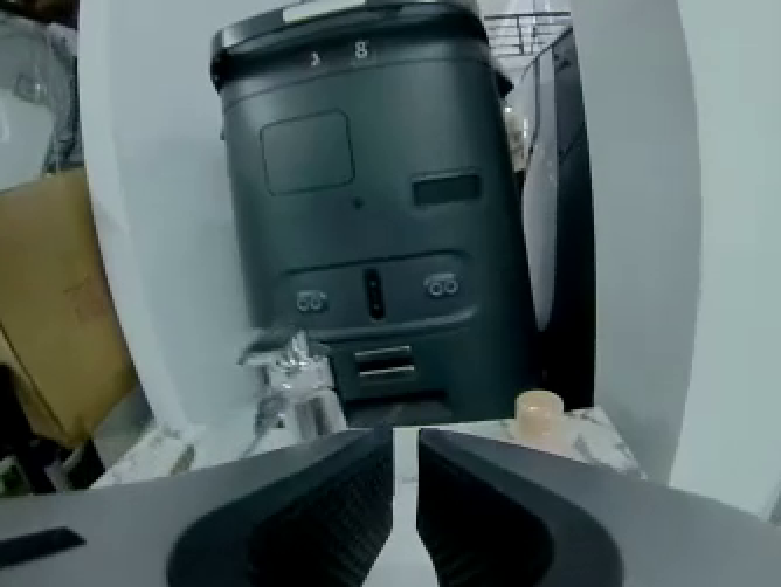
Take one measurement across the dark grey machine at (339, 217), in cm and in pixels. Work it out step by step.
True size ≈ 51.1 cm
Edges: (239, 233), (516, 189)
Size in pixels = √((516 − 239)² + (233 − 189)²) = 280 px
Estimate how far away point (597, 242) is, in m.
0.48
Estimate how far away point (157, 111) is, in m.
0.60
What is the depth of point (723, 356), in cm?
26.6
